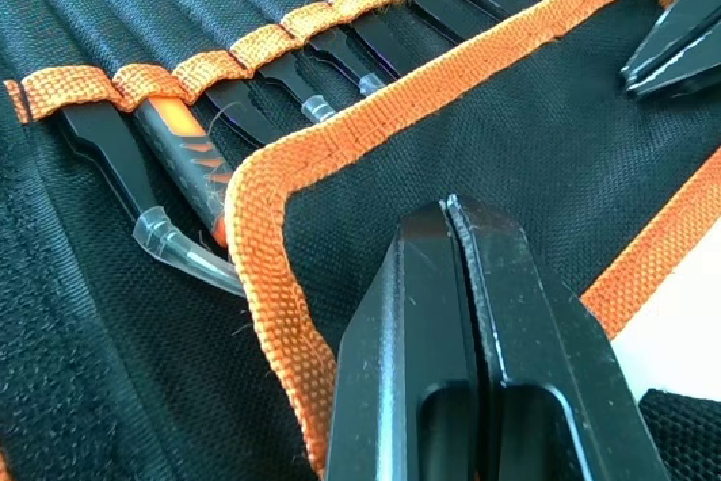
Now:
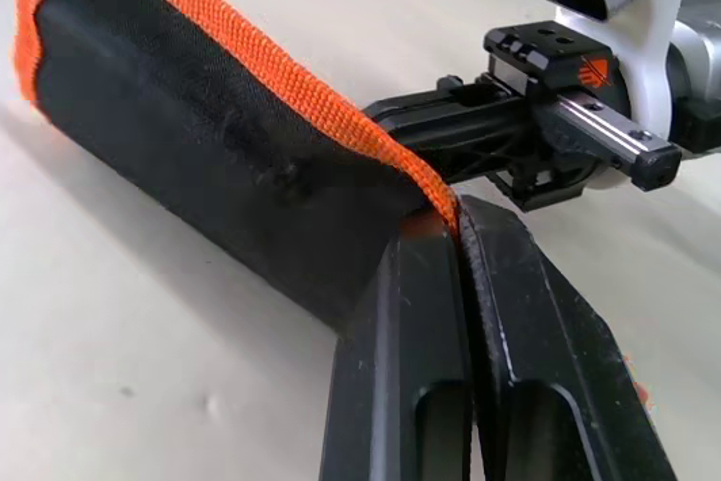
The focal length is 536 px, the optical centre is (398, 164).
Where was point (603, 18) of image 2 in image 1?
out of view
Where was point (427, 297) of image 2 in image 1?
on the gripper
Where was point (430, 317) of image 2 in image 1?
on the gripper
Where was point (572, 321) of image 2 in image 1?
on the gripper
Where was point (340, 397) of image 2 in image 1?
on the gripper
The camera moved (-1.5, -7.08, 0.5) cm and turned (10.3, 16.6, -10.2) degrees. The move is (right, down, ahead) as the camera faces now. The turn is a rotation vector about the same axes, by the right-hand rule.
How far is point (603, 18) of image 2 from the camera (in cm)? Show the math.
Same point in image 1: out of view, so can't triangulate
Depth ~ 15.5 cm
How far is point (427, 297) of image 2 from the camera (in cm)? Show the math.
Same point in image 1: it moves with the camera, so can't triangulate
Depth ~ 6.4 cm
